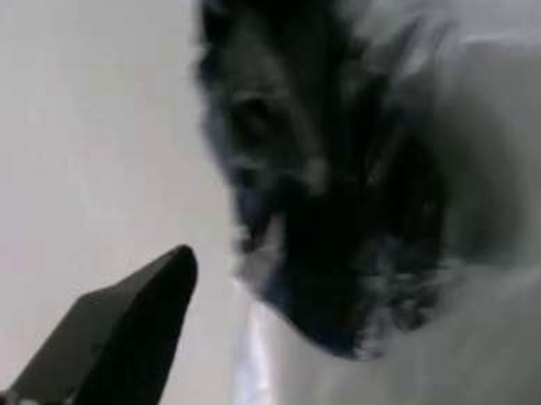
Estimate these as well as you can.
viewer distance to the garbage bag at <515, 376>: 13 centimetres.
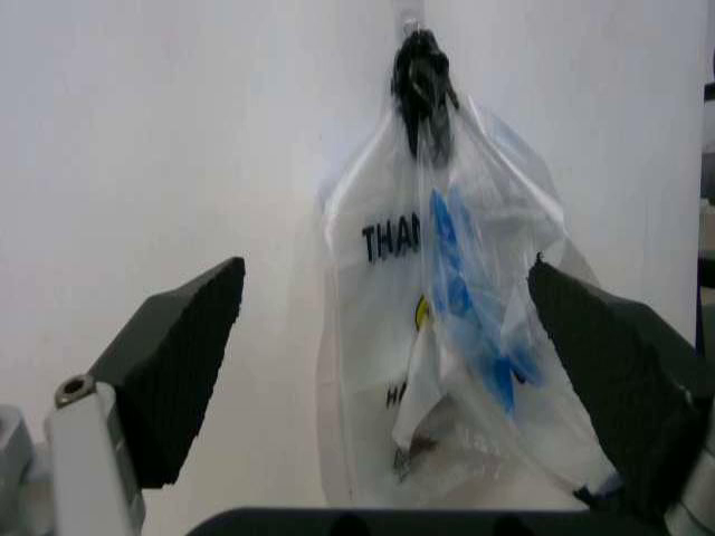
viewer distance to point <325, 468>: 38 centimetres.
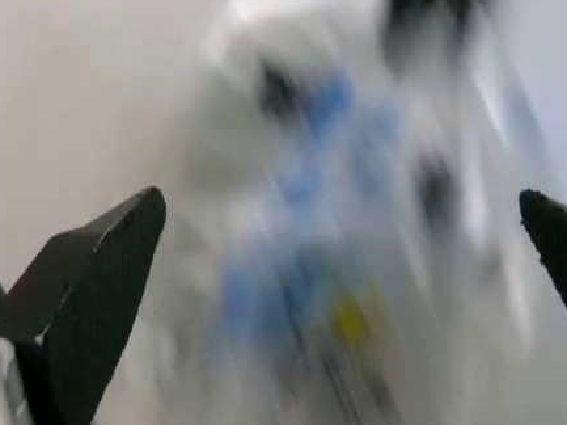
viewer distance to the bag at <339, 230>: 37 centimetres.
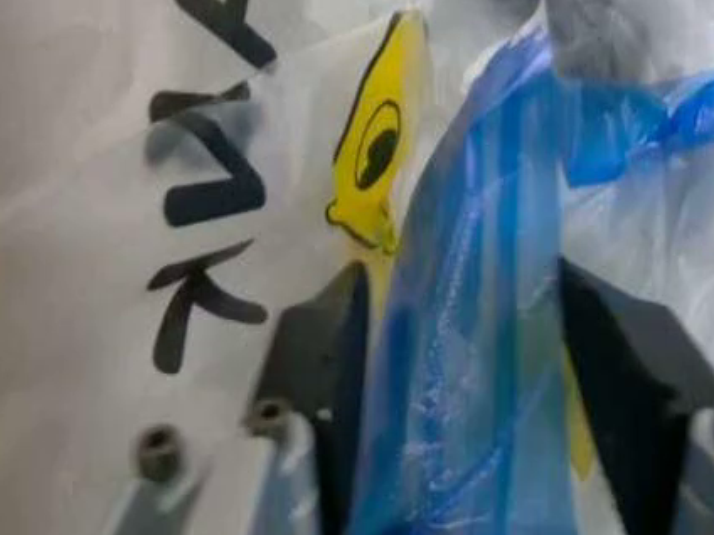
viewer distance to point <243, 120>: 27 centimetres.
